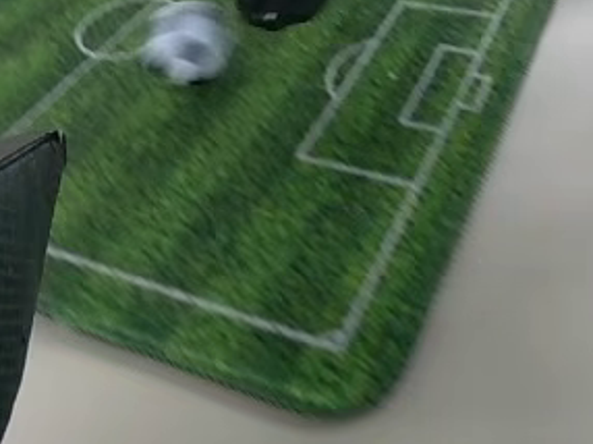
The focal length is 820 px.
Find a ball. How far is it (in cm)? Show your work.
Pixel: (183, 46)
Opposite edges: (144, 42), (233, 42)
Apparent span = 233 − 144 = 89 px
True span ≈ 2.5 cm
Depth = focal length × true span / apparent span = 820 × 2.5 / 89 = 23.0 cm
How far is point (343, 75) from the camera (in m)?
0.223
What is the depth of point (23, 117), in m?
0.222
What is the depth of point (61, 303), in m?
0.167
